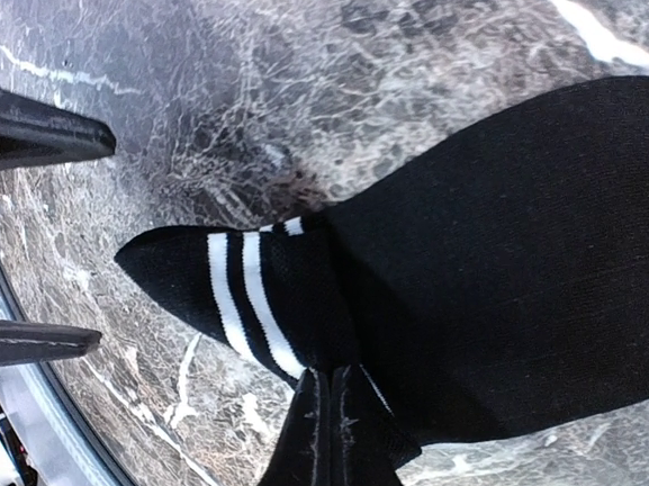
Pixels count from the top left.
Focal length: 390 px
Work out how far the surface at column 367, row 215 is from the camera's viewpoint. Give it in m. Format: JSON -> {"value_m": 0.10}
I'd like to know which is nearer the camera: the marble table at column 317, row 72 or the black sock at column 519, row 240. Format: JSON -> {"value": "black sock"}
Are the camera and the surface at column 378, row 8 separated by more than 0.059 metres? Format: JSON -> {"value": true}
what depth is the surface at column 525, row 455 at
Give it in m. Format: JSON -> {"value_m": 0.09}
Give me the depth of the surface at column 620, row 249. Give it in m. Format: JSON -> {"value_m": 0.07}
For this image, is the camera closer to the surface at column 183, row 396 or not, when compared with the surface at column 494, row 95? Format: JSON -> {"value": false}
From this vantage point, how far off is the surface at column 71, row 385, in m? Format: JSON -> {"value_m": 0.22}
